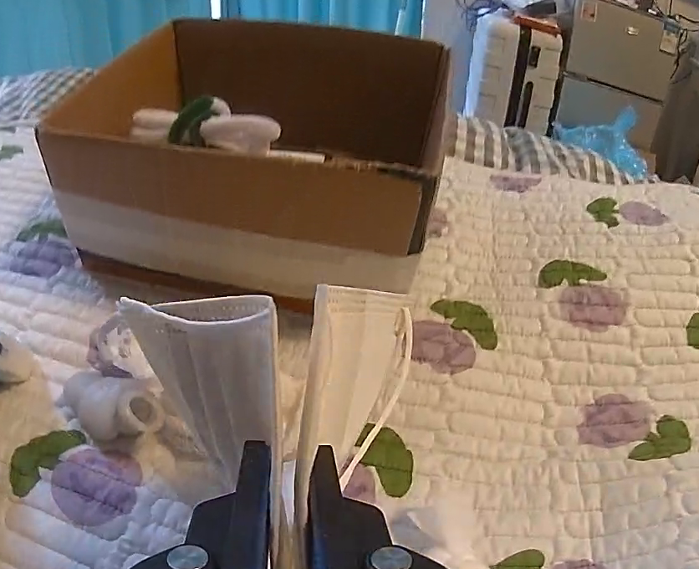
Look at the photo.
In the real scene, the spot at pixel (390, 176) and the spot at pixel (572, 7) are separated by 166 centimetres, point to point.
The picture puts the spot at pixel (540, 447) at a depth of 25 centimetres.
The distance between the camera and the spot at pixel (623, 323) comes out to 30 centimetres.
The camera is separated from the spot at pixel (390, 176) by 22 centimetres.
